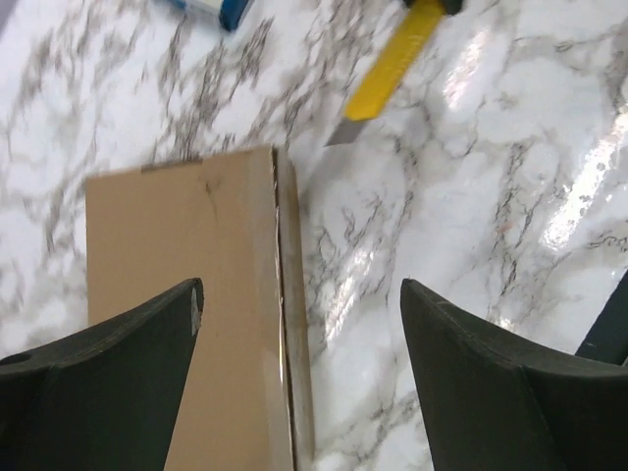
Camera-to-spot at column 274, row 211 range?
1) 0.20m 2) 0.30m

2) 0.30m

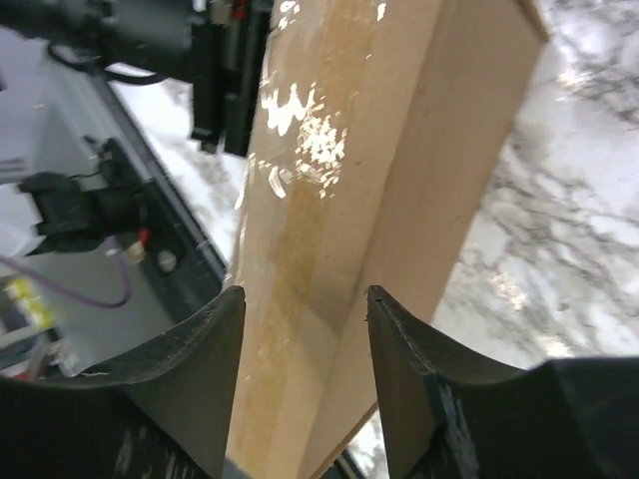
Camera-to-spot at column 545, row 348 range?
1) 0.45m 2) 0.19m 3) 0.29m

3) 0.29m

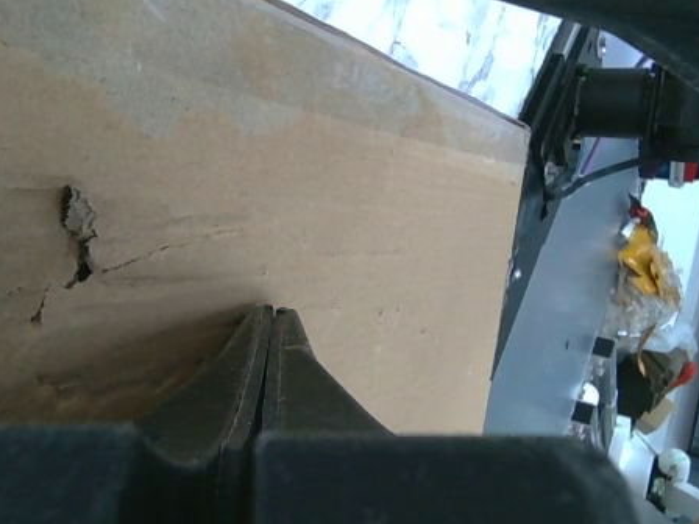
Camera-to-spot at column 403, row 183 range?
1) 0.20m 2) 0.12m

1) 0.20m

